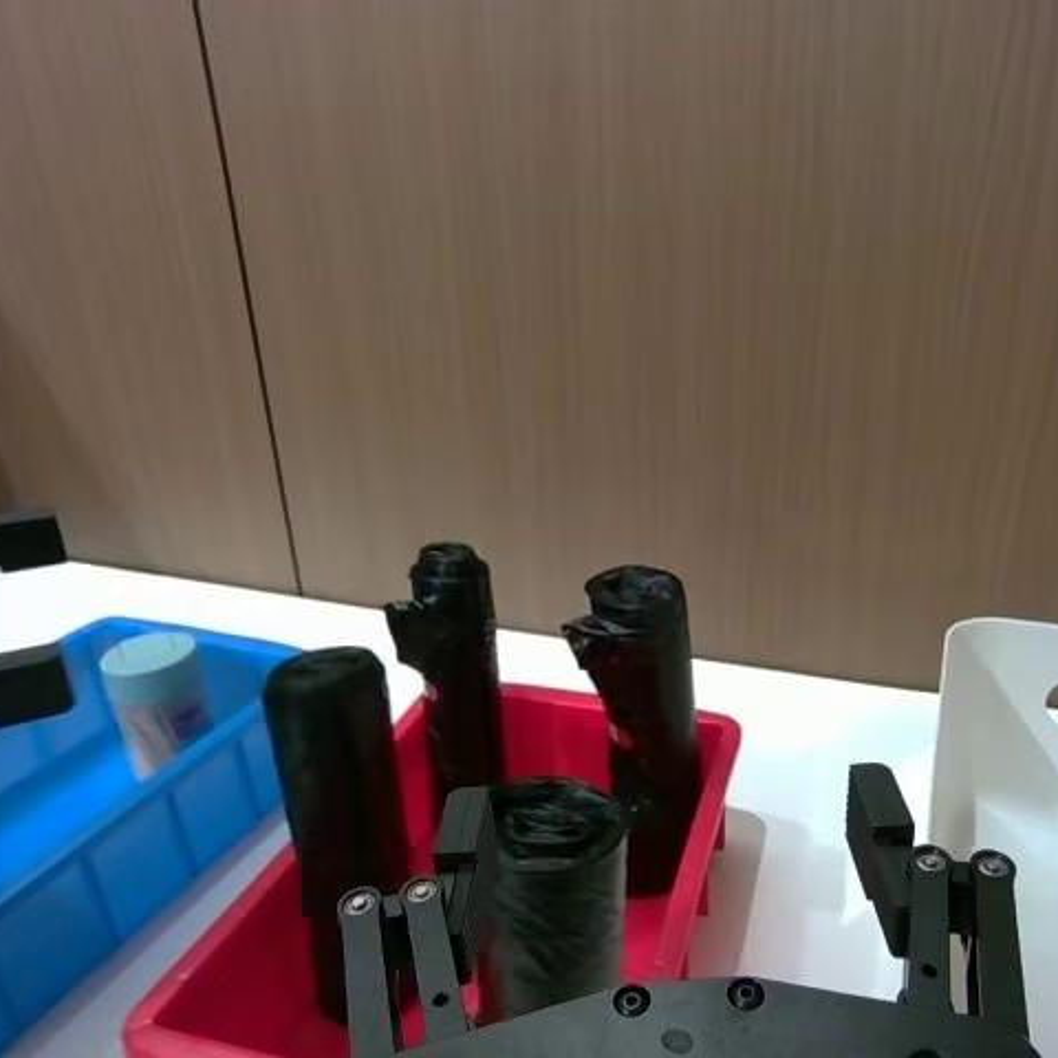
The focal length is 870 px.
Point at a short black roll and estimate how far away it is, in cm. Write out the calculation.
Location: (325, 699)
Edges: (294, 841), (403, 825)
Apparent span = √((403 - 294)² + (841 - 825)²) = 110 px
Physical span ≈ 4.1 cm
Distance from the camera = focal length · physical span / apparent span = 870 · 4.1 / 110 = 32.4 cm
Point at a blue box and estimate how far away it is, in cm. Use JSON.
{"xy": [69, 849], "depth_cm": 36.5}
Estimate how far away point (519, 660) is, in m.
0.660
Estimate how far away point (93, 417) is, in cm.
74.9
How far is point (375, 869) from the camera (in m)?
0.339
